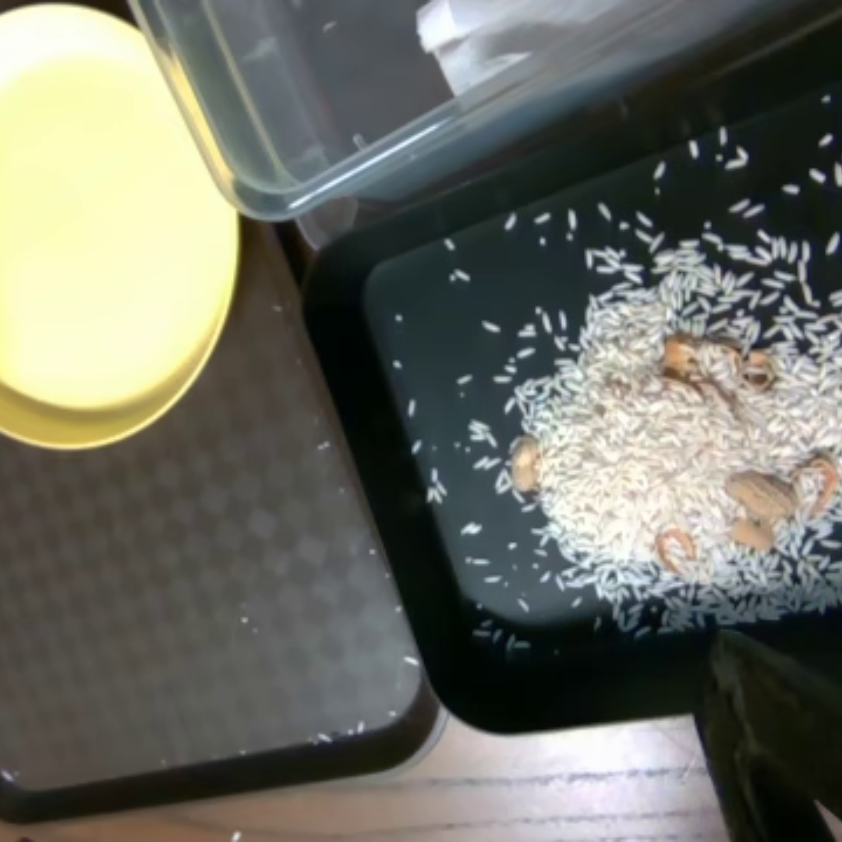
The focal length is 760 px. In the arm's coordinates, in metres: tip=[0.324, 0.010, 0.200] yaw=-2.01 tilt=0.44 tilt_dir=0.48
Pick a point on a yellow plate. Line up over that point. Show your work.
Yellow plate: at (57, 211)
Where the gripper would land: (511, 428)
Error right in the picture ≈ -0.201 m
Error up in the picture ≈ 0.085 m
Picture right, in the arm's axes = (cos(yaw), sin(yaw)) = (cos(-2.01), sin(-2.01)) = (-0.425, -0.905)
Picture up, in the arm's axes = (-sin(yaw), cos(yaw)) = (0.905, -0.425)
Move = error right · picture right + error up · picture up = -0.201 · (-0.425, -0.905) + 0.085 · (0.905, -0.425) = (0.162, 0.146) m
Target = tip + move = (0.324, 0.010) + (0.162, 0.146) = (0.486, 0.156) m
Distance to move = √(0.162² + 0.146²) = 0.218 m
Lined up to begin with (within 0.02 m)? 0.218 ≥ 0.02, so no
